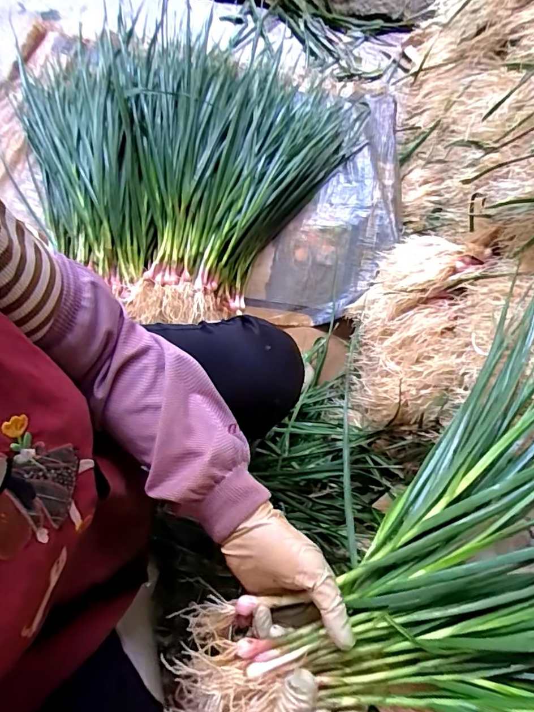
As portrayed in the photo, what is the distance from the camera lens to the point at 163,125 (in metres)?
0.746

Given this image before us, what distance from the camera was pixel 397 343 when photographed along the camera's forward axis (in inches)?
24.29

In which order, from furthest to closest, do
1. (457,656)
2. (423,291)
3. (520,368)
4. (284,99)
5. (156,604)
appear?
(284,99)
(156,604)
(423,291)
(520,368)
(457,656)

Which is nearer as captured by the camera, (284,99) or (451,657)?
(451,657)

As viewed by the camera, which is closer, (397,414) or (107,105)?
(397,414)

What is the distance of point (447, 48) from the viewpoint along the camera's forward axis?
85.3 cm

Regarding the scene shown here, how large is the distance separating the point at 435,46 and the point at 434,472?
36.81 inches

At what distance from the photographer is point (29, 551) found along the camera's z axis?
0.260 metres

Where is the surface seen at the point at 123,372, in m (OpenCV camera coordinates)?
(-0.121, 0.014, 0.362)

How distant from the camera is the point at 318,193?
0.881 metres

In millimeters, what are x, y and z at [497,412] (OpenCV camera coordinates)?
(209, 51, 388)

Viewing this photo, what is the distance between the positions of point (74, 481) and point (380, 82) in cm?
104.2

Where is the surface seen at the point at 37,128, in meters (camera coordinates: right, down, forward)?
(-0.460, -0.456, 0.861)

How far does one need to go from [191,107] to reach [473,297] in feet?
1.850

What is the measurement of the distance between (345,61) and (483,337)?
793mm

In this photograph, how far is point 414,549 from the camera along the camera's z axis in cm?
32.8

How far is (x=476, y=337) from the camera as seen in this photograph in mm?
490

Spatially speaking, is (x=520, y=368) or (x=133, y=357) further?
(x=520, y=368)

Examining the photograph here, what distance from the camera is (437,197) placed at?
0.798 metres

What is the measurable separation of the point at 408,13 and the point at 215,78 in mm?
519

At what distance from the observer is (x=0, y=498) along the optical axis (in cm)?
24.3

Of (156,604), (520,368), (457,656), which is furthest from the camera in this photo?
(156,604)

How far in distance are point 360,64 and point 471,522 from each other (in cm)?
100.8
